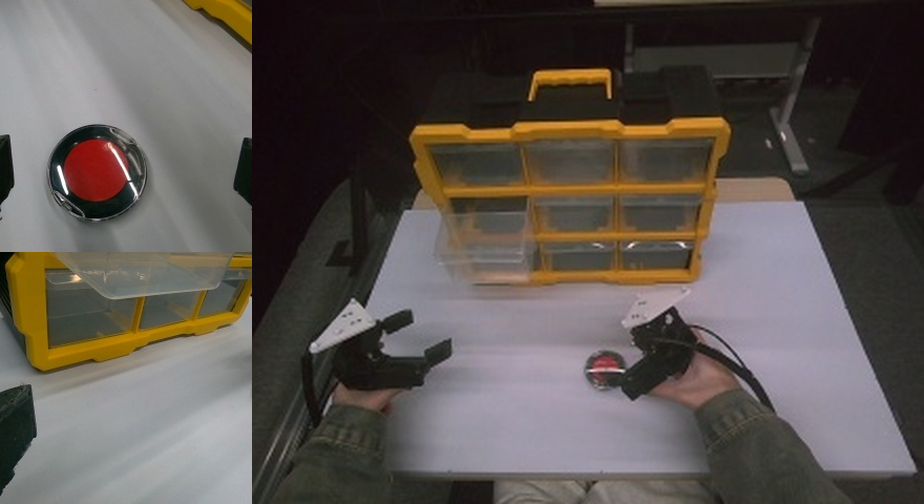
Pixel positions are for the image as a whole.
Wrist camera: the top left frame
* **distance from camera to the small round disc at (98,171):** 5.6 in
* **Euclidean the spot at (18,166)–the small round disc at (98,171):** 2.1 in
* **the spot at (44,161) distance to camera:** 5.8 in
